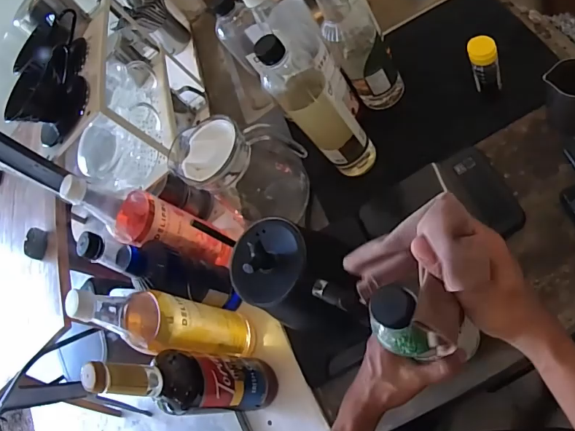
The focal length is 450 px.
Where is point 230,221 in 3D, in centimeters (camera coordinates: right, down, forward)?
(-9.5, 1.0, 74.1)

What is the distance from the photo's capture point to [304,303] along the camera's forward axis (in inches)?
22.82

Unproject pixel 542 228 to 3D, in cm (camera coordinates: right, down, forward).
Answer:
(32.3, 1.7, 50.5)

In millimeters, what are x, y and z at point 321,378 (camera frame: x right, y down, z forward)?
(38, 218, 575)

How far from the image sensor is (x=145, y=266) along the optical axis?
0.552 meters

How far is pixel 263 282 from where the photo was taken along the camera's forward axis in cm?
48.6

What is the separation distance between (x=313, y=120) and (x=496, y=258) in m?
0.311

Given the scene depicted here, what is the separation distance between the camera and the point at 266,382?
575 mm

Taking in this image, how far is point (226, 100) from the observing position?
0.873m

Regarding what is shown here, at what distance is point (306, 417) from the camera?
56.8cm

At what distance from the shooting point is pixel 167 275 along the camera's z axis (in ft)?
1.823

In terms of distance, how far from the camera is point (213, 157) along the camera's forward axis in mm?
568

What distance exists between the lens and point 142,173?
2.115 feet
